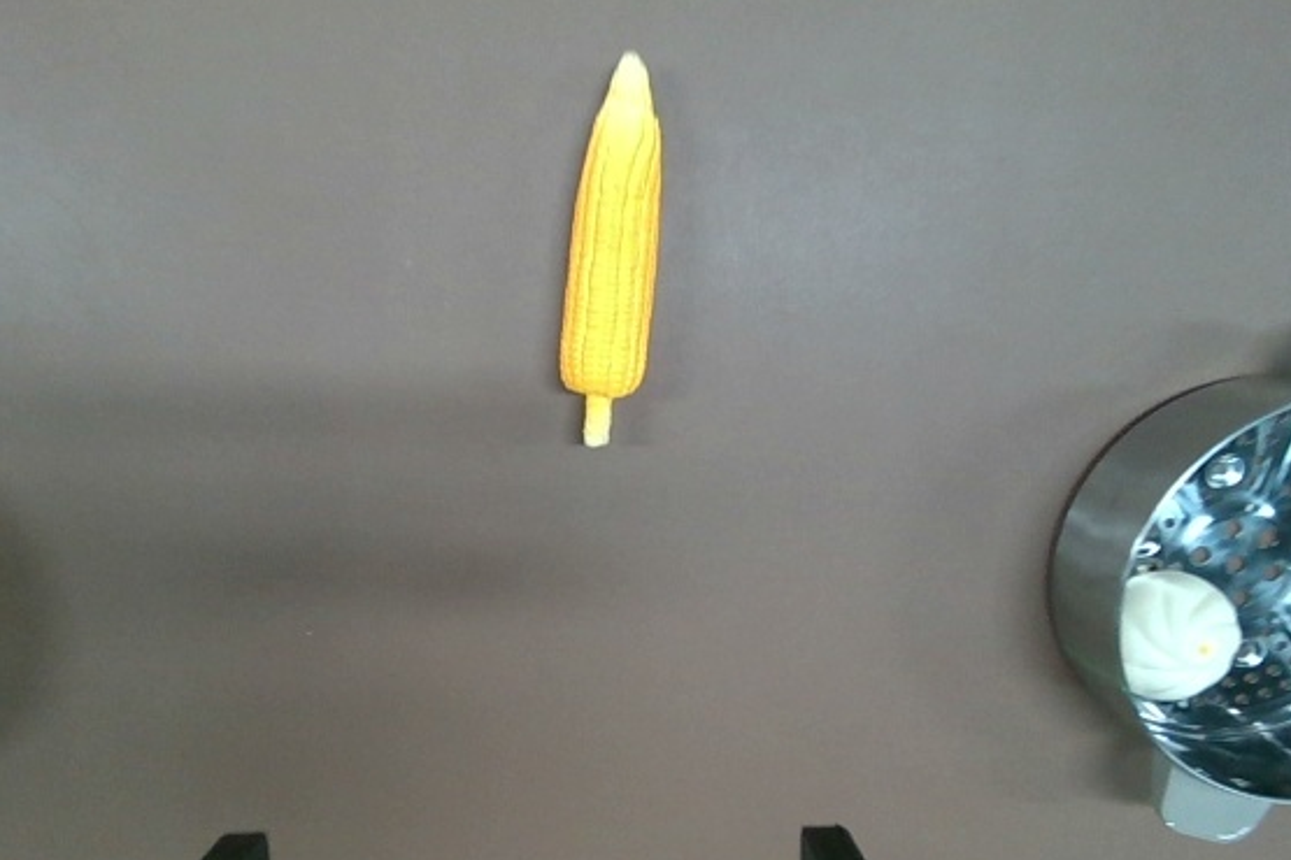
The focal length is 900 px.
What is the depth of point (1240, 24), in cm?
48.1
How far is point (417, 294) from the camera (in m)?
0.524
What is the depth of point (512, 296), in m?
0.524
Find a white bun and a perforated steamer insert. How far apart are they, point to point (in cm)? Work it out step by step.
White bun: pixel (1175, 635), depth ≈ 52.1 cm
Perforated steamer insert: pixel (1289, 614), depth ≈ 56.0 cm
Offset in the image plane ≈ 9.7 cm
Depth offset = 56.0 − 52.1 = 3.9 cm
Total distance = √(offset in the image plane² + depth offset²) = √(9.7² + 3.9²) = 10.5 cm
